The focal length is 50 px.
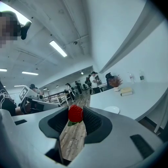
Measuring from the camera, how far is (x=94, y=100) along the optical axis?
2.599 feet

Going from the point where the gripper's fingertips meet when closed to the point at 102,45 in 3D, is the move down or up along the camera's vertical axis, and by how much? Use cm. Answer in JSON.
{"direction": "up", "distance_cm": 120.1}

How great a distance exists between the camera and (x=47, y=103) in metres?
0.12

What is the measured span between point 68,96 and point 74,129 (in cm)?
390.8

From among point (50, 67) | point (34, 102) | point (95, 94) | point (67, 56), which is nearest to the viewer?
point (34, 102)

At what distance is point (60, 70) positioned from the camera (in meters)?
3.59

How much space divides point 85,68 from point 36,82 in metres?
5.16

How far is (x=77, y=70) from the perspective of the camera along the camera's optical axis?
3467 millimetres

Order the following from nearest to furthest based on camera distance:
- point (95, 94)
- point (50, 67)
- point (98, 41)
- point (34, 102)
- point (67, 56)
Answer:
point (34, 102), point (95, 94), point (98, 41), point (67, 56), point (50, 67)

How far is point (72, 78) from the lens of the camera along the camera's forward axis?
4.73m

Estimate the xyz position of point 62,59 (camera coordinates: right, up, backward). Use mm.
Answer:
(-1616, 1851, -3298)

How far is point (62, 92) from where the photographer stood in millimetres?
4319

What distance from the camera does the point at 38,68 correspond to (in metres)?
3.01

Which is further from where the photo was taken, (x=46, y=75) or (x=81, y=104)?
(x=46, y=75)

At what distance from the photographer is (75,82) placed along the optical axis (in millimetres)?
4722

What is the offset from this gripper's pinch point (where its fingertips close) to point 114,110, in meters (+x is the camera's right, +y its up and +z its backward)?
(0.295, -0.180, -0.284)

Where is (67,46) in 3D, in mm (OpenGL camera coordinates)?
(-800, 1945, -2107)

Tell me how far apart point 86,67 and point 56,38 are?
8.181ft

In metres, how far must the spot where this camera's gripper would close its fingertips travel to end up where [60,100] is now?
4.43

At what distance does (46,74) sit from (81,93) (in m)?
3.81

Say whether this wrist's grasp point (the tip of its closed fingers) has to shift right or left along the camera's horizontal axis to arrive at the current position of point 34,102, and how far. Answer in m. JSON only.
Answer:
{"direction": "left", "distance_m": 0.137}

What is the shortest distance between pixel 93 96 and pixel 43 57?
3394 mm

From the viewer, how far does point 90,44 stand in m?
2.30

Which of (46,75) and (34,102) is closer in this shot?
(34,102)

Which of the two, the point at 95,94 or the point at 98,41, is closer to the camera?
the point at 95,94

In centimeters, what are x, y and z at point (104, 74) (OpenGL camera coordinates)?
(113.4, 54.1, -265.8)

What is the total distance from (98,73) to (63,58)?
2.80 metres
